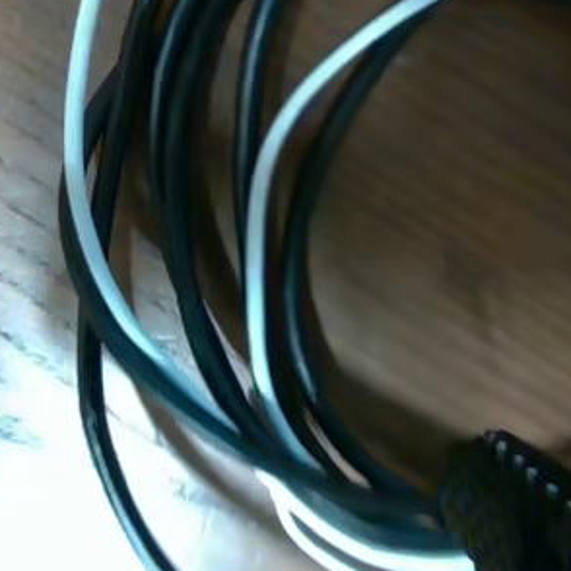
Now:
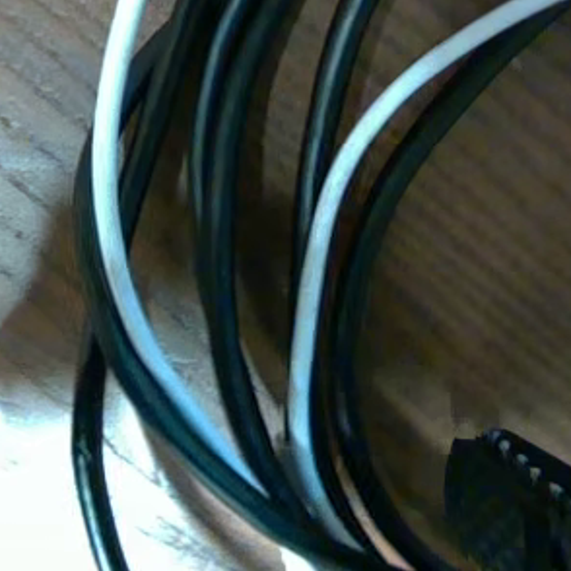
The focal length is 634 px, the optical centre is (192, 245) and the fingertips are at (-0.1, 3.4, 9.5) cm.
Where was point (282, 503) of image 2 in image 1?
[259, 443]
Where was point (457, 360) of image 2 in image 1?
[390, 310]
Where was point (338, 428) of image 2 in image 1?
[299, 377]
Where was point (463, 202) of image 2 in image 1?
[378, 180]
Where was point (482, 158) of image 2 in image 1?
[387, 141]
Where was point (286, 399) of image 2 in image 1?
[253, 358]
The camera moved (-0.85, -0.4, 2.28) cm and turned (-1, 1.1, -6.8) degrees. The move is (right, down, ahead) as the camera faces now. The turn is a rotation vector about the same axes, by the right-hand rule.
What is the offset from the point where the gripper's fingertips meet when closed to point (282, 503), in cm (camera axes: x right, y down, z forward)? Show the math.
Match in image 1: (259, 443)
Lens distortion: small
With the camera's turn undone = (259, 443) rotated by (1, -1.1, 6.8) degrees = (223, 436)
Parallax in y = 436 - 503 = -67 px
Pixels from centre = 436 - 245 = 191 px
Depth = (focal length * move down - pixels from centre * move ahead) / parallax = (634 * (-0.4) - 191 * 2.28) / (-67) = (-253.6 - 435.48) / (-67) = -689.08 / (-67) = 10.3 cm
Right of the camera = (x - centre x) * depth / focal length = (282 - 192) * 10.3 / 634 = 1.5 cm
Down from the camera = (y - centre y) * depth / focal length = (503 - 245) * 10.3 / 634 = 4.2 cm
From the fingertips = (right, down, depth) - fingertips = (1.5, 4.2, 10.3) - (-0.1, 3.4, 9.5) = (1.6, 0.8, 0.8) cm
Is that point where the fingertips would close? maybe
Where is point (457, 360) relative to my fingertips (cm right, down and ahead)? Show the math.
Match in image 1: (390, 310)
Lens distortion: small
With the camera's turn undone = (390, 310) rotated by (1, -1.1, 6.8) degrees = (368, 321)
Parallax in x = 368 - 457 = -89 px
Pixels from centre = 368 - 192 = 176 px
Depth = (focal length * move right - pixels from centre * move ahead) / parallax = (634 * (-0.85) - 176 * 2.28) / (-89) = (-538.9 - 401.28) / (-89) = -940.18 / (-89) = 10.6 cm
Right of the camera = (x - centre x) * depth / focal length = (457 - 192) * 10.6 / 634 = 4.4 cm
Down from the camera = (y - centre y) * depth / focal length = (360 - 245) * 10.6 / 634 = 1.9 cm
From the fingertips = (right, down, depth) - fingertips = (4.4, 1.9, 10.6) - (-0.1, 3.4, 9.5) = (4.5, -1.5, 1.1) cm
Is that point where the fingertips would close? no
